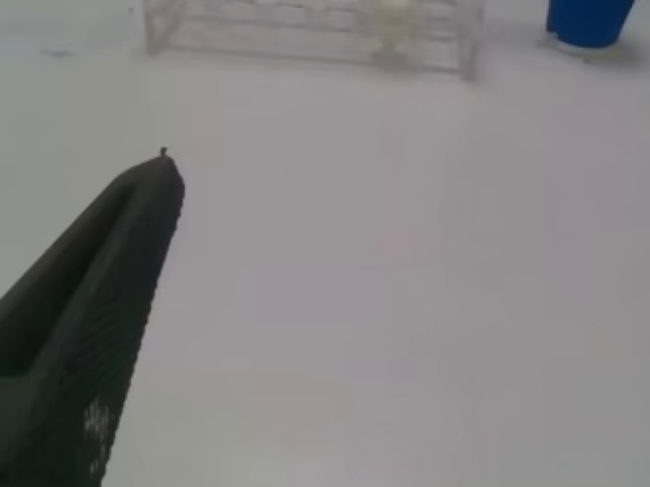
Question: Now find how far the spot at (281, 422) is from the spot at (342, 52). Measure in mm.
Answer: 306 mm

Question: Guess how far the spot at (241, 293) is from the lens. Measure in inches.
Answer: 12.0 in

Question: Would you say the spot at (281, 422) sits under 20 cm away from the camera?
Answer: nope

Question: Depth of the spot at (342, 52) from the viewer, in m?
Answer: 0.475 m

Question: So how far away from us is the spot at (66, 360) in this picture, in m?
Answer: 0.082 m

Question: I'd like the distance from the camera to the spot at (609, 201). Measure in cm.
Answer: 36.3 cm

